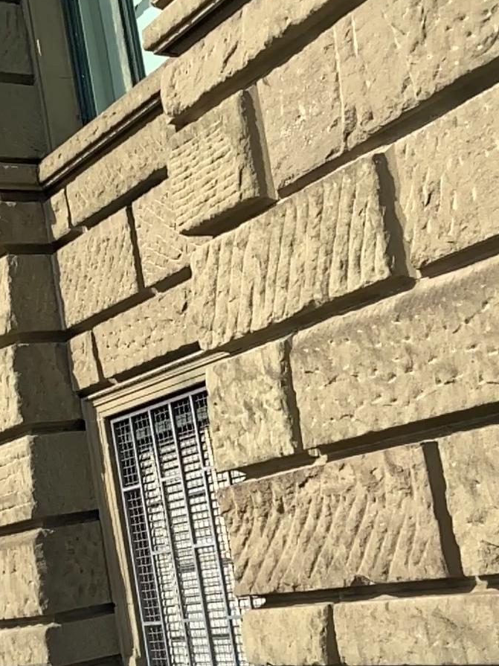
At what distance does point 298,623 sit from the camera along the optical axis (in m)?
4.45

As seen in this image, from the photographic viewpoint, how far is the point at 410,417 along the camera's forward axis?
3.98 m

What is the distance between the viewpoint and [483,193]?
375 centimetres

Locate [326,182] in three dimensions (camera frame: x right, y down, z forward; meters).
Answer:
(0.27, -0.54, 4.32)

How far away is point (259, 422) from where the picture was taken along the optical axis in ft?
15.1

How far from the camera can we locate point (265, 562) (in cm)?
456

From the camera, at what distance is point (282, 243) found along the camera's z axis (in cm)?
453

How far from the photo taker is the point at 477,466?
3.77 meters

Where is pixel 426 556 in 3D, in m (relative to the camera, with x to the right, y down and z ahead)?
(0.58, 0.73, 3.94)

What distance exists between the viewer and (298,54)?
4438 millimetres

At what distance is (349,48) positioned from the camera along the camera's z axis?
4.21 m
